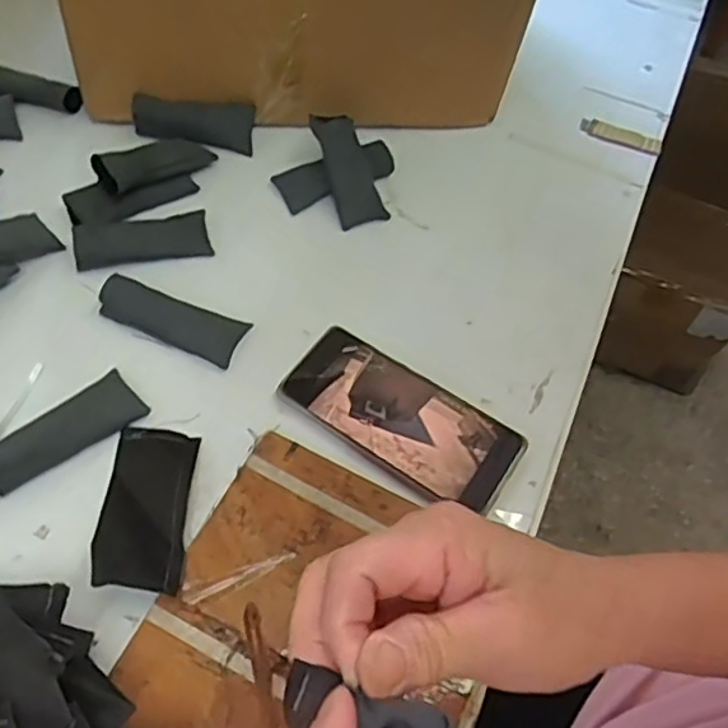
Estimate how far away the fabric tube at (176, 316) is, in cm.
51.6
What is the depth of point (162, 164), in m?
0.572
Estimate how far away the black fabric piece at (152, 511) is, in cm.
44.1
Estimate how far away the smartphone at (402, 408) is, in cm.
49.0
